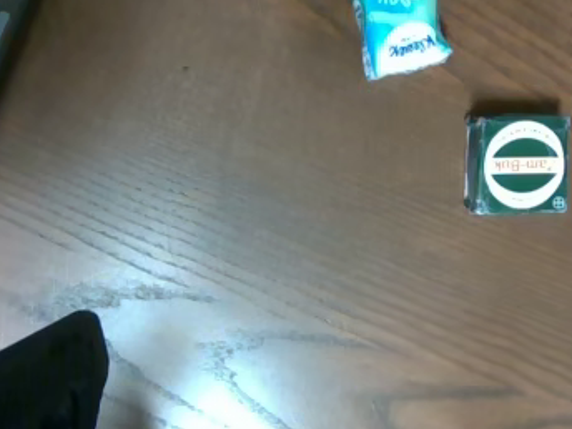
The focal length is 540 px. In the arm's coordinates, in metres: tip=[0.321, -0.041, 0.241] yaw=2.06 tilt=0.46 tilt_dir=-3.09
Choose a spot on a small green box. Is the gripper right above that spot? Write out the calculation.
Small green box: pixel (517, 143)
Spot straight below the gripper: (275, 189)
Gap right in the picture ≈ 0.150 m
Gap up in the picture ≈ 0.031 m
Picture right, in the arm's axes = (cos(yaw), sin(yaw)) = (cos(2.06), sin(2.06)) = (-0.470, 0.883)
Picture up, in the arm's axes = (-sin(yaw), cos(yaw)) = (-0.883, -0.470)
Move = gap right × picture right + gap up × picture up = 0.150 × (-0.470, 0.883) + 0.031 × (-0.883, -0.470) = (-0.098, 0.118) m
Target = tip + move = (0.321, -0.041) + (-0.098, 0.118) = (0.223, 0.077) m
Distance to move = √((-0.098)² + 0.118²) = 0.153 m
Lined up (within 0.02 m)? 0.153 ≥ 0.02, so no
